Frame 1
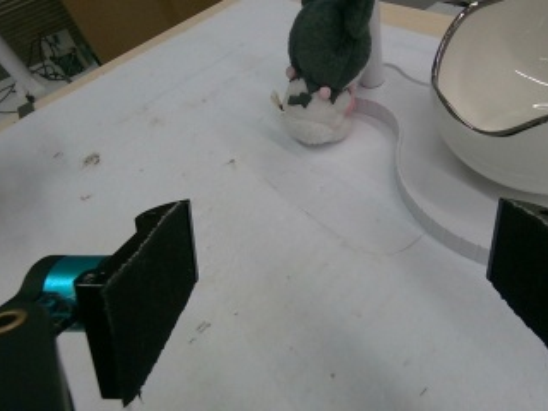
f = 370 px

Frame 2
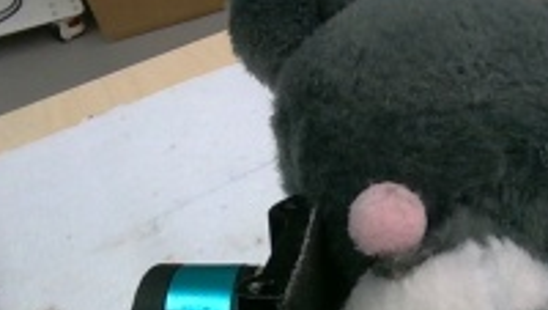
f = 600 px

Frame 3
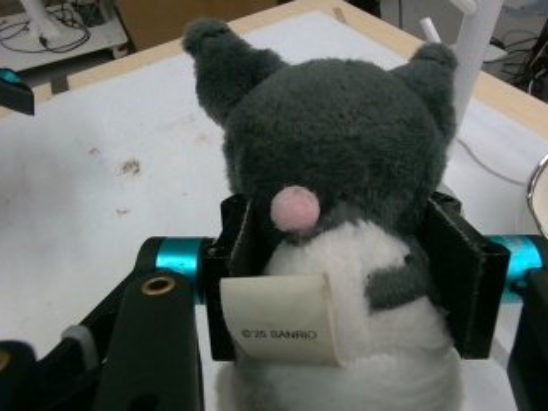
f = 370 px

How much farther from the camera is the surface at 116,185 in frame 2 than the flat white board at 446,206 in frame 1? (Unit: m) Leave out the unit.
0.220

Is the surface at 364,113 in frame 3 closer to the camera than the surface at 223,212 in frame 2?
yes

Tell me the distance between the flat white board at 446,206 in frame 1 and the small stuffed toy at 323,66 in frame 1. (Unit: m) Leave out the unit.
0.124

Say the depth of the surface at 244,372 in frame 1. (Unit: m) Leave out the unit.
0.199

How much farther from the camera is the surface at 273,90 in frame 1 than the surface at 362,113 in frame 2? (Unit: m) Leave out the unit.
0.308

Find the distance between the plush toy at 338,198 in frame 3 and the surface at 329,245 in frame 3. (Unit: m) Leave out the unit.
0.010

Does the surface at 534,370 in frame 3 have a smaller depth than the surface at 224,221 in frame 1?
yes

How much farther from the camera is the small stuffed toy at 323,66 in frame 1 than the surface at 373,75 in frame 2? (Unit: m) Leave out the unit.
0.181

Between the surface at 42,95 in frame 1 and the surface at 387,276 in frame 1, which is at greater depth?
surface at 42,95 in frame 1

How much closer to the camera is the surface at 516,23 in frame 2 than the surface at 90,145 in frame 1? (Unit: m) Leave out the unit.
0.329

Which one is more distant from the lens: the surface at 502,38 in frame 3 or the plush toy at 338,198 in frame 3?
surface at 502,38 in frame 3

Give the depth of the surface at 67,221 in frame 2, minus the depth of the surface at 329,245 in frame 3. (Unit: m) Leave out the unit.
0.358

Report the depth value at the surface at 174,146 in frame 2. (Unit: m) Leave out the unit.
0.460

